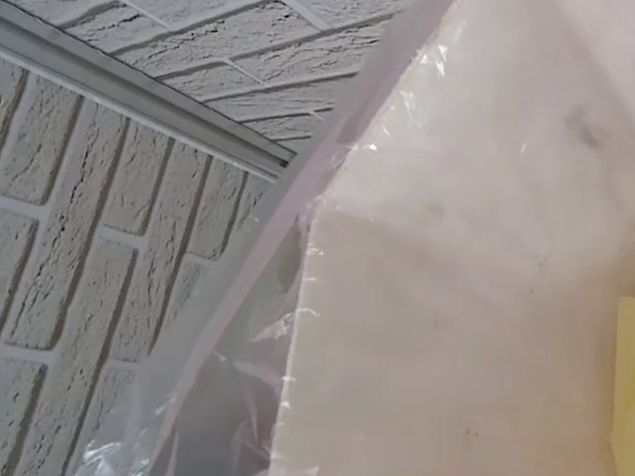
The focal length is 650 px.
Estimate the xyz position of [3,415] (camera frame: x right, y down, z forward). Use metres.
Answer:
(-0.267, 0.150, 0.687)

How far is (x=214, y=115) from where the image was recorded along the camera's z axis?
30.26 inches

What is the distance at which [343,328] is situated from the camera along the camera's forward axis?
0.589ft

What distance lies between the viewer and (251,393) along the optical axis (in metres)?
0.169

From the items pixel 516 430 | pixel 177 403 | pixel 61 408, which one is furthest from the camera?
pixel 61 408

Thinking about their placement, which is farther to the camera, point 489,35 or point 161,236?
point 161,236

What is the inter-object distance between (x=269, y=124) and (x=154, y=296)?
20.7cm

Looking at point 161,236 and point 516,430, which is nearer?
point 516,430

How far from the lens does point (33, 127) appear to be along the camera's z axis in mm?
697

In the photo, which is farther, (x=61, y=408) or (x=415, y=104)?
(x=61, y=408)

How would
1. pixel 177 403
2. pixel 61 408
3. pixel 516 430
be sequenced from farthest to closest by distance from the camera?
1. pixel 61 408
2. pixel 516 430
3. pixel 177 403

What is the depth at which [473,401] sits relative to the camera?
0.201m

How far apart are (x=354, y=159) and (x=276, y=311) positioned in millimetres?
43

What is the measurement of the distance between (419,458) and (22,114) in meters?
0.606

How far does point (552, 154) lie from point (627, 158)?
0.105 ft

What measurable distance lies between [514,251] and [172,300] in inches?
23.66

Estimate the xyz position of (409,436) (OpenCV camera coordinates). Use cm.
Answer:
(2.7, 5.2, 18.3)

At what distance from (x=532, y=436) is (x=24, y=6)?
23.34 inches

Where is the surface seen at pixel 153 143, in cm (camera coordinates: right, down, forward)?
(-15.9, -9.4, 75.6)

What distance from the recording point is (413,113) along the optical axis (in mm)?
178

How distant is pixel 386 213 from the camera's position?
0.615 ft

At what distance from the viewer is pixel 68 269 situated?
71.5cm

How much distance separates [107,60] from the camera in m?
0.703
